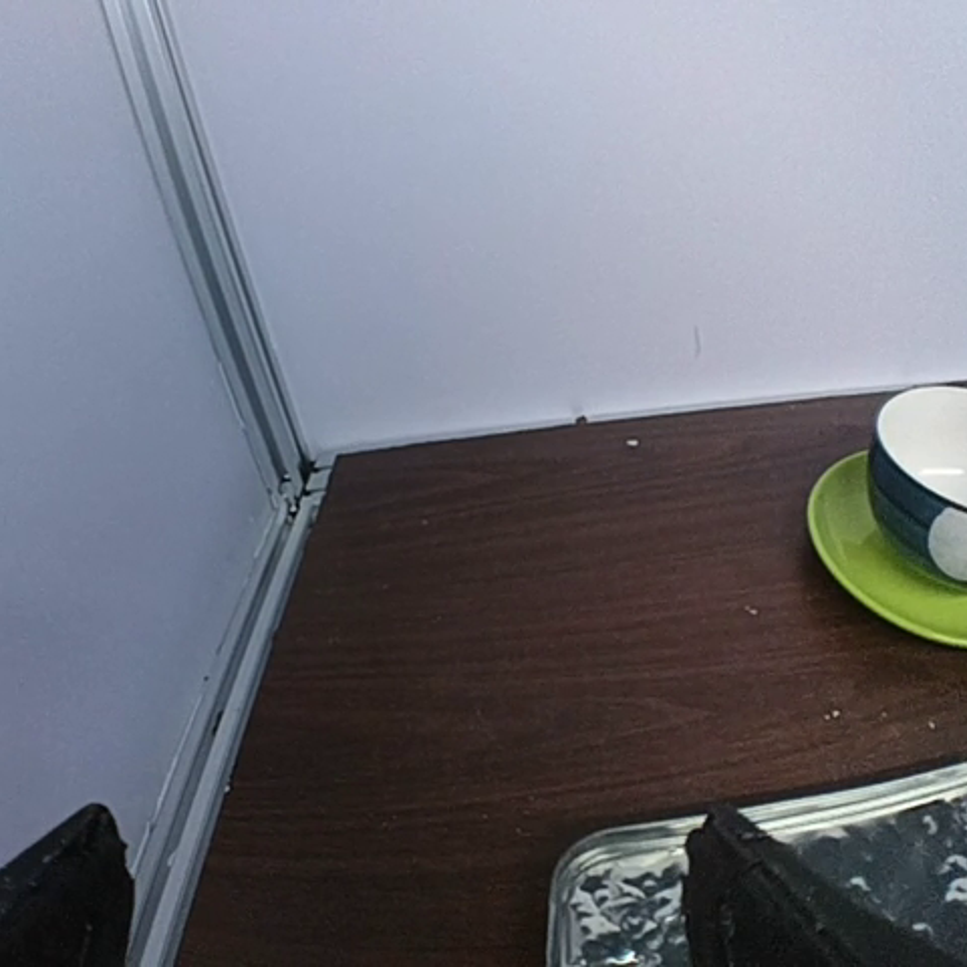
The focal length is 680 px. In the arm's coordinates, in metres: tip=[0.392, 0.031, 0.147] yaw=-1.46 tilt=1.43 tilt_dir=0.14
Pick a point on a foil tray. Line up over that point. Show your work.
Foil tray: at (927, 847)
Where the gripper would land: below the picture
Offset right in the picture ~ 0.159 m
Offset up in the picture ~ 0.028 m
Picture right, in the arm's axes = (cos(yaw), sin(yaw)) = (cos(-1.46), sin(-1.46)) = (0.111, -0.994)
Picture up, in the arm's axes = (-sin(yaw), cos(yaw)) = (0.994, 0.111)
Move = offset right * picture right + offset up * picture up = 0.159 * (0.111, -0.994) + 0.028 * (0.994, 0.111) = (0.045, -0.155) m
New position = tip + move = (0.392, 0.031) + (0.045, -0.155) = (0.437, -0.124) m
Distance to move = sqrt(0.045**2 + (-0.155)**2) = 0.161 m
Lined up to begin with (within 0.02 m)? 0.161 >= 0.02, so no
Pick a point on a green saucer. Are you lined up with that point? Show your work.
Green saucer: at (939, 613)
Where the gripper would land: below the picture
Offset right in the picture ~ 0.219 m
Offset up in the picture ~ 0.125 m
Picture right, in the arm's axes = (cos(yaw), sin(yaw)) = (cos(-1.46), sin(-1.46)) = (0.111, -0.994)
Picture up, in the arm's axes = (-sin(yaw), cos(yaw)) = (0.994, 0.111)
Move = offset right * picture right + offset up * picture up = 0.219 * (0.111, -0.994) + 0.125 * (0.994, 0.111) = (0.149, -0.204) m
New position = tip + move = (0.392, 0.031) + (0.149, -0.204) = (0.541, -0.173) m
Distance to move = sqrt(0.149**2 + (-0.204)**2) = 0.253 m
Lined up (within 0.02 m)? 0.253 >= 0.02, so no
